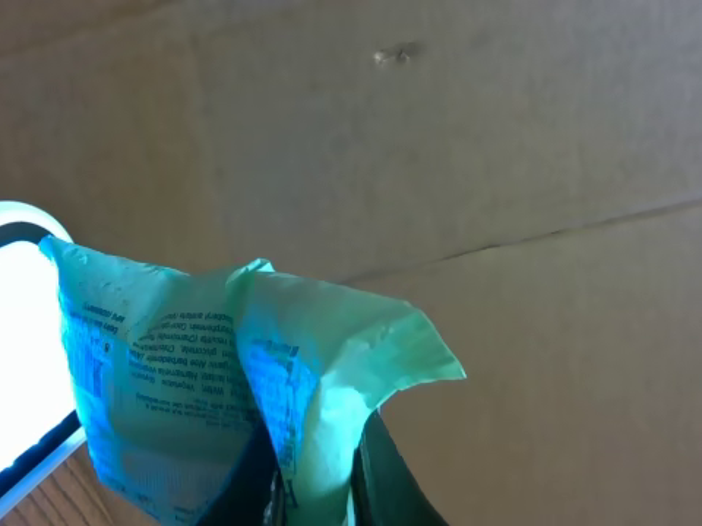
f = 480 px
- which one is more distant point 647,351 or the brown cardboard wall at 471,132
- Point 647,351.
- Give an estimate of the distance between point 454,415 and point 650,211. Use millimeters.
- 143 mm.
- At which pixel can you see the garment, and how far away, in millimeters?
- No garment in view.
